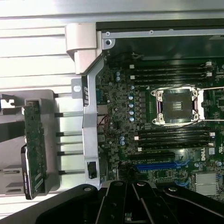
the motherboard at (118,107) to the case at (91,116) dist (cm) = 14
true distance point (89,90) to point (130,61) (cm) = 15
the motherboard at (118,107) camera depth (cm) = 36
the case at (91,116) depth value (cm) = 22
